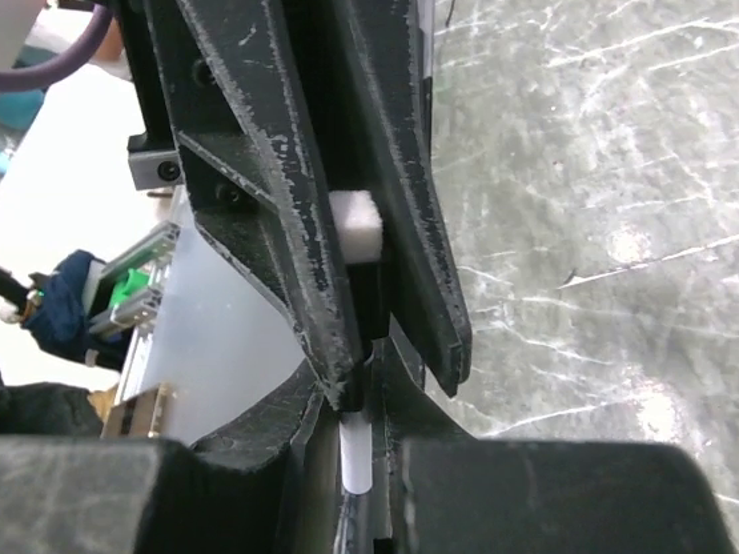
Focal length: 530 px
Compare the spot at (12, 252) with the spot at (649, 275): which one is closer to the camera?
The spot at (649, 275).

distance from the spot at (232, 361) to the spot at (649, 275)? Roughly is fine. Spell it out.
Forty-three centimetres.

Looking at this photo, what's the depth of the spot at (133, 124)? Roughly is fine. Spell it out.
Two hundred forty-two centimetres.

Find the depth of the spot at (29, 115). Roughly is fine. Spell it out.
Two hundred thirty-three centimetres.

